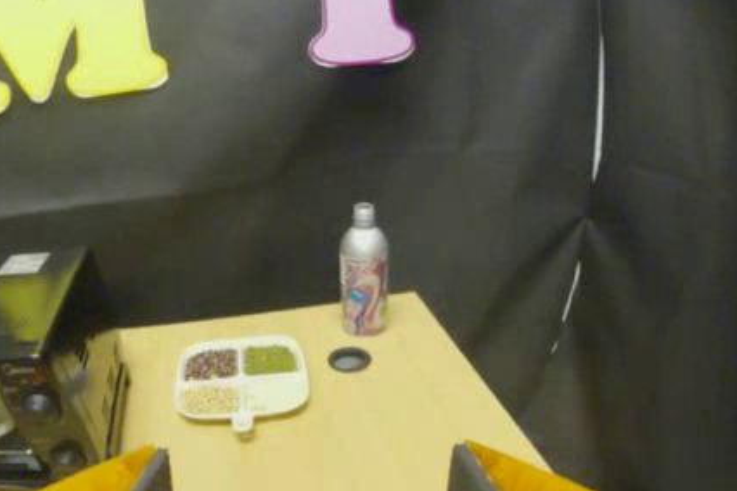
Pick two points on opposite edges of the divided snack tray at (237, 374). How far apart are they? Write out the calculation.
Actual size ≈ 15.5 cm
Edges: (174, 389), (306, 380)
Size in pixels = sqrt((306 - 174)^2 + (389 - 380)^2) = 132 px
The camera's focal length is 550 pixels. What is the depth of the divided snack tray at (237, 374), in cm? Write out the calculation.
Distance from the camera = focal length * actual size / size in pixels = 550 * 15.5 / 132 = 64.6 cm
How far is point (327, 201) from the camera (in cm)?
85.3
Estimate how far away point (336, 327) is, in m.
0.746
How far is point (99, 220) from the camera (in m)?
0.795
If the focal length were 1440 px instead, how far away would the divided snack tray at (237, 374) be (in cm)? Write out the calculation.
Distance from the camera = focal length * actual size / size in pixels = 1440 * 15.5 / 132 = 169.1 cm
